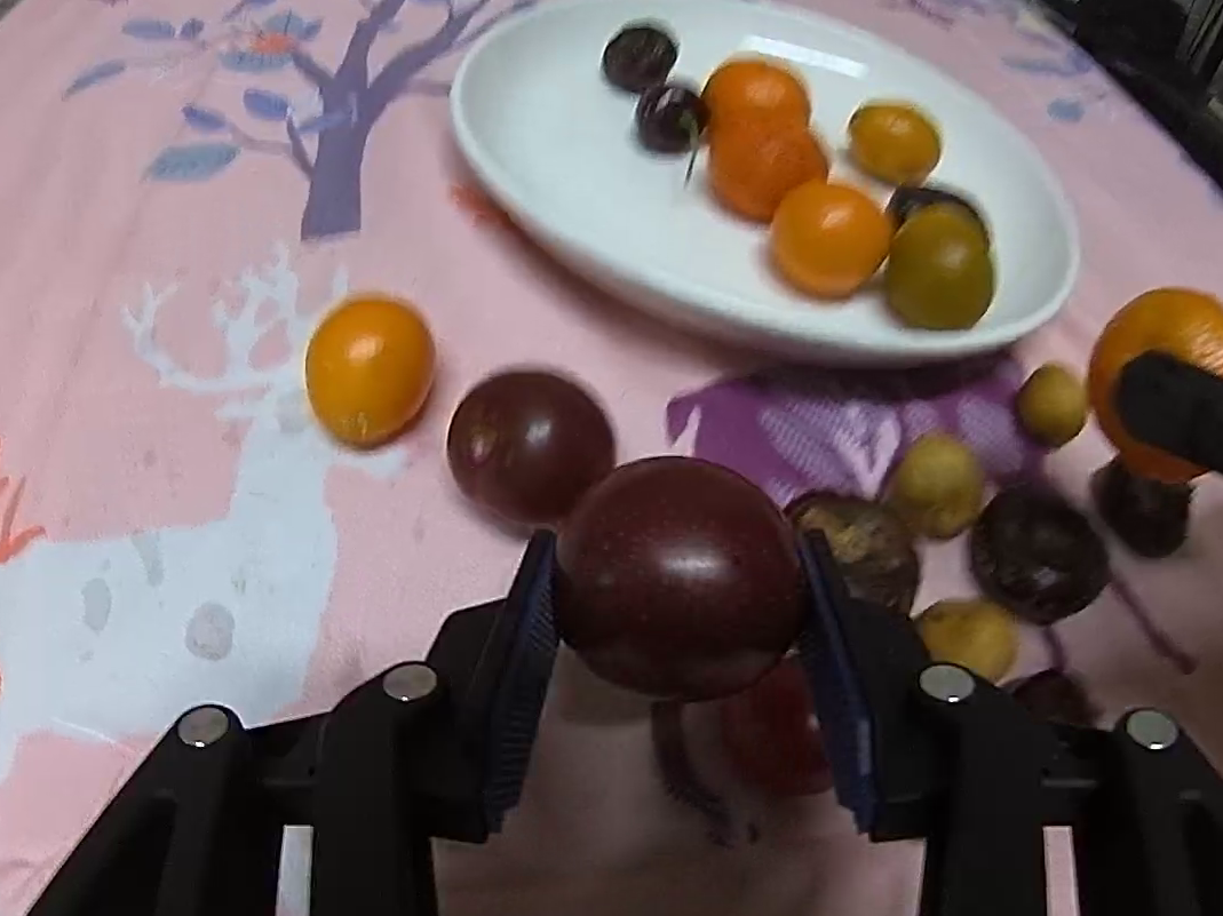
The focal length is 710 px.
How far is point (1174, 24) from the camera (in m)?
0.88
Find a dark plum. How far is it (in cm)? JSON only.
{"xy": [683, 578], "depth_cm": 10.0}
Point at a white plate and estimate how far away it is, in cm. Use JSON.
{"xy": [572, 198], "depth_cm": 24.4}
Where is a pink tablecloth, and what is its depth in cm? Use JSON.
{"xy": [114, 267], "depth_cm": 18.8}
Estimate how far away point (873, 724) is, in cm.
7.4
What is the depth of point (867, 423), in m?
0.21
